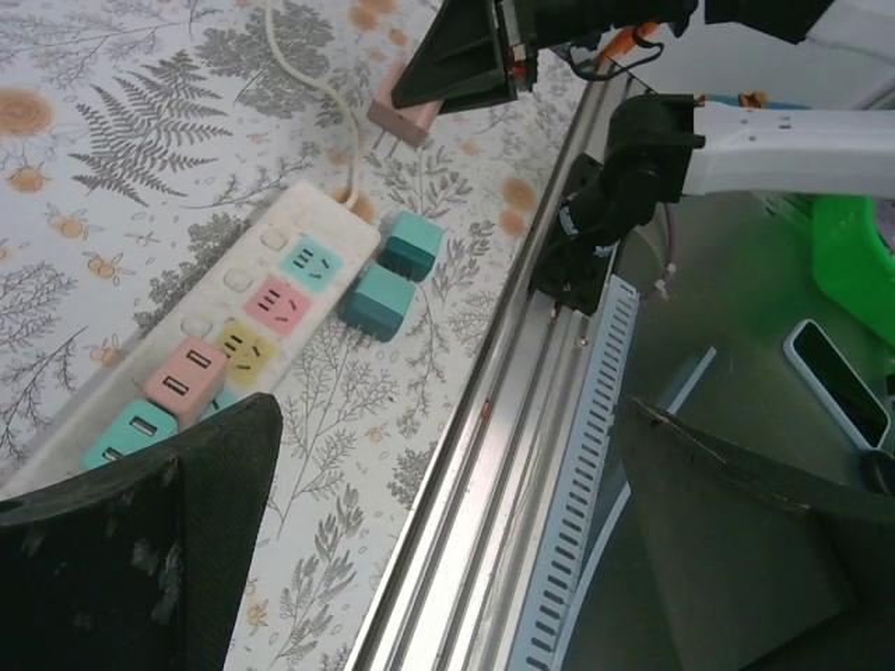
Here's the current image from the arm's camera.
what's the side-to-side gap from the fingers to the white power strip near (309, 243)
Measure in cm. left: 9.9
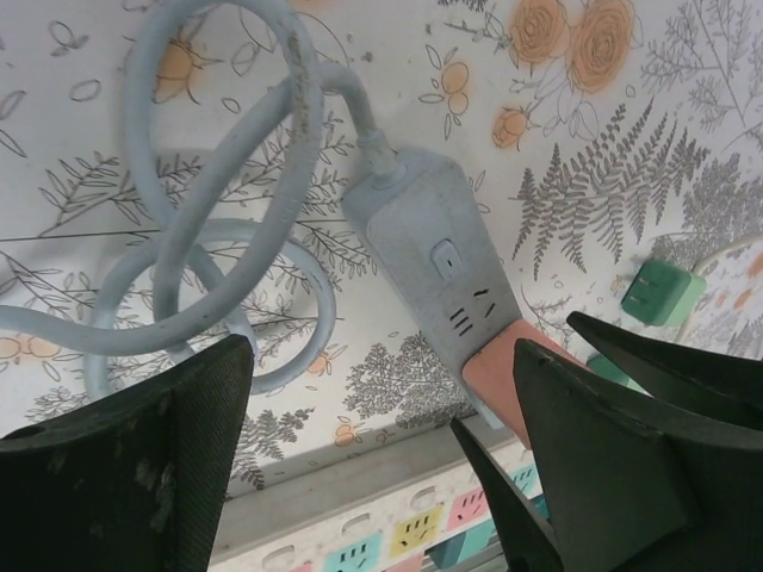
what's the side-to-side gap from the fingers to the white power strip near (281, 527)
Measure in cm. left: 4.6
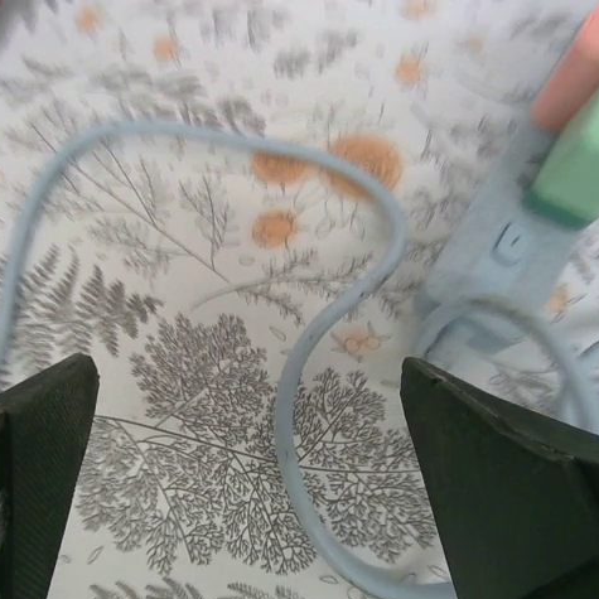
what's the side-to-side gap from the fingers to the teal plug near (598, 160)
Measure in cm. right: 11.7
